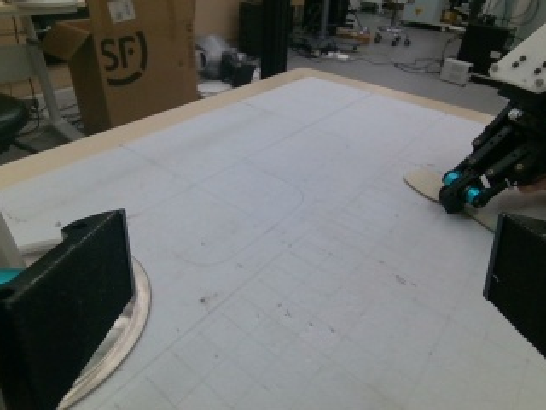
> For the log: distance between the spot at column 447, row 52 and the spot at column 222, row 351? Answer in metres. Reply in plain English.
Roughly 4.01 m in a straight line.
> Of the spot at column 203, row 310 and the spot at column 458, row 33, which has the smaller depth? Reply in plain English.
the spot at column 203, row 310
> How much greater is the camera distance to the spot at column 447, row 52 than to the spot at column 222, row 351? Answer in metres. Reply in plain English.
Approximately 3.29 m.
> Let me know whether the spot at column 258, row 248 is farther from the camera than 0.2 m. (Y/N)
Y
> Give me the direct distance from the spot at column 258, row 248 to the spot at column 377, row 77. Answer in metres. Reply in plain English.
3.14 m
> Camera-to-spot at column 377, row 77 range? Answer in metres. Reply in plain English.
3.10 m.
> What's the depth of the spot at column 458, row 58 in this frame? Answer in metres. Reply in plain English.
Approximately 3.05 m.
